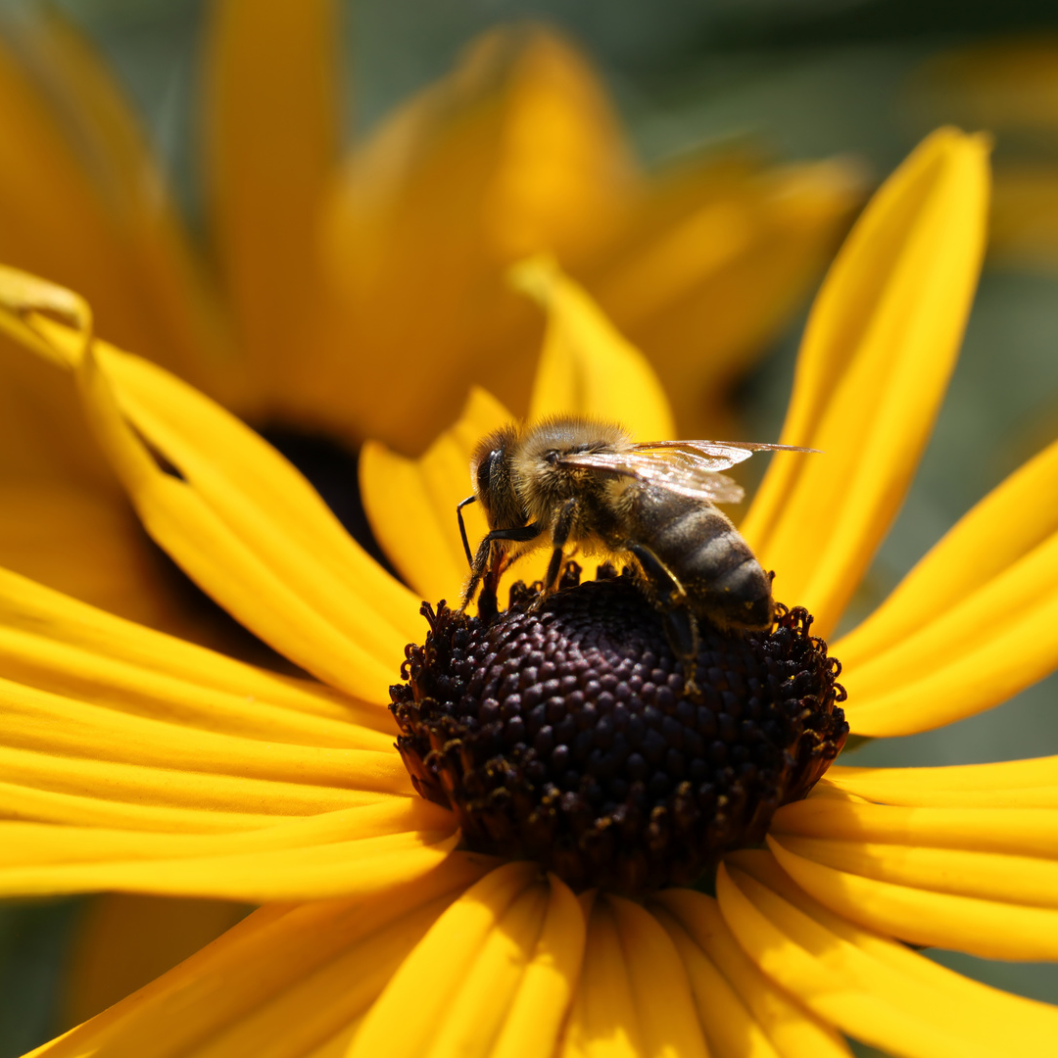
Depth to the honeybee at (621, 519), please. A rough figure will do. The camera is 11 cm from the honeybee at (621, 519).
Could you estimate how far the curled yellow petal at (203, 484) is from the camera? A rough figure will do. It's about 11 cm away.
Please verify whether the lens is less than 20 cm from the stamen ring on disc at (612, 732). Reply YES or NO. YES
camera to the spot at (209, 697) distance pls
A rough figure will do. Its depth is about 10 cm.
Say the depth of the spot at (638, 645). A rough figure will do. I'd say 10 cm.
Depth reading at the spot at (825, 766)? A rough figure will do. About 10 cm.
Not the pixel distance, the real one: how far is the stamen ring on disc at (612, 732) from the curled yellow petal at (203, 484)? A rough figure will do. The distance is about 2 cm.
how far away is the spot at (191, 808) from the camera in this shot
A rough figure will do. Around 10 cm.
